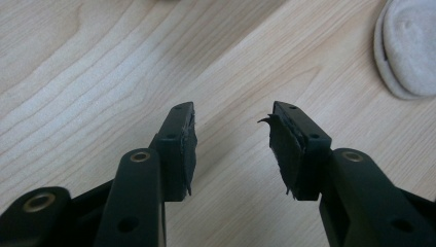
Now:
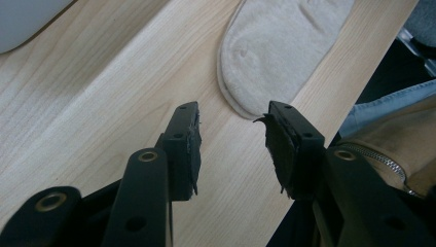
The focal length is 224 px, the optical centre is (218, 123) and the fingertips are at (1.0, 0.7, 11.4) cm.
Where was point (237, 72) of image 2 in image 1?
[398, 44]
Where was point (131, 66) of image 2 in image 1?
[279, 30]
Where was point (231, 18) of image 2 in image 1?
out of view
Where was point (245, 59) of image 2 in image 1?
[408, 31]
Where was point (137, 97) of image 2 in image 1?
[288, 57]
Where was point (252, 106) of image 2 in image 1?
[414, 82]
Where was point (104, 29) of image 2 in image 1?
out of view
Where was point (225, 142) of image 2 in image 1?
[372, 119]
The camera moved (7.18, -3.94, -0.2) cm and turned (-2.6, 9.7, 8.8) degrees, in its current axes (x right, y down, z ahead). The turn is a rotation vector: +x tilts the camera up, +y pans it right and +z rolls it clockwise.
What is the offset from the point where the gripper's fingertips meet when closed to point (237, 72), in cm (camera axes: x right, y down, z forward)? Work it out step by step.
Same point in image 1: (398, 44)
Lens distortion: small
Corrected for the turn = (398, 44) rotated by (2.6, -9.7, -8.8) degrees = (332, 20)
Shift in x = 332 - 237 = 95 px
Pixels from centre = 332 - 218 = 114 px
Depth = (focal length * move right - pixels from centre * move ahead) / shift = (224 * 7.18 - 114 * (-0.2)) / 95 = (1608.32 - (-22.8)) / 95 = 1631.12 / 95 = 17.2 cm
Right of the camera = (x - centre x) * depth / focal length = (237 - 218) * 17.2 / 224 = 1.5 cm
Down from the camera = (y - centre y) * depth / focal length = (72 - 123) * 17.2 / 224 = -3.9 cm
Offset = (right, down, depth) - fingertips = (1.5, -3.9, 17.2) - (1.0, 0.7, 11.4) = (0.5, -4.6, 5.8) cm
Between the fingers? no
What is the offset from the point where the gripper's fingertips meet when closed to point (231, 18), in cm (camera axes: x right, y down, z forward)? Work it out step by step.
Same point in image 1: out of view, so can't triangulate
Depth by eye: about 18.2 cm
Right of the camera = (x - centre x) * depth / focal length = (231 - 218) * 18.2 / 224 = 1.1 cm
Down from the camera = (y - centre y) * depth / focal length = (18 - 123) * 18.2 / 224 = -8.5 cm
Offset = (right, down, depth) - fingertips = (1.1, -8.5, 18.2) - (1.0, 0.7, 11.4) = (0.1, -9.2, 6.8) cm
Between the fingers? no
